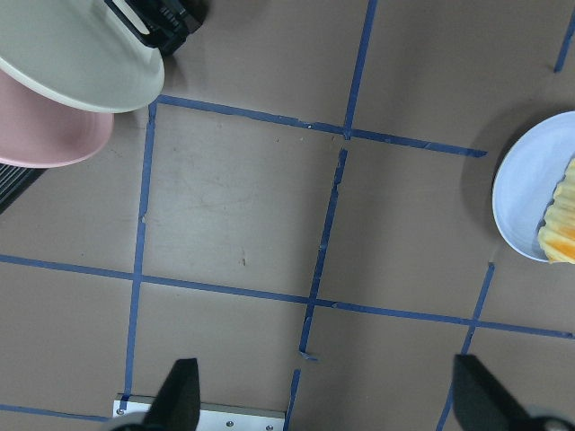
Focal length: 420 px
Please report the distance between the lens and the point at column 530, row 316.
The distance between the lens and the point at column 530, row 316 is 61.3 centimeters.
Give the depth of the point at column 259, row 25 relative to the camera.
The range from the camera to the point at column 259, row 25 is 48.8 centimeters.
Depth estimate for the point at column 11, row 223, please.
Along the camera's viewing axis, the point at column 11, row 223 is 53.9 centimeters out.
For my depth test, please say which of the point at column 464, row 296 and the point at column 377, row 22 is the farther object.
Comparing how far the point at column 464, row 296 and the point at column 377, row 22 are from the camera, the farther is the point at column 464, row 296.
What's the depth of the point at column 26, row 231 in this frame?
The distance from the camera to the point at column 26, row 231 is 54.3 centimeters.
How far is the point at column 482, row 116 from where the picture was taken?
The depth at the point at column 482, row 116 is 52.9 centimeters.
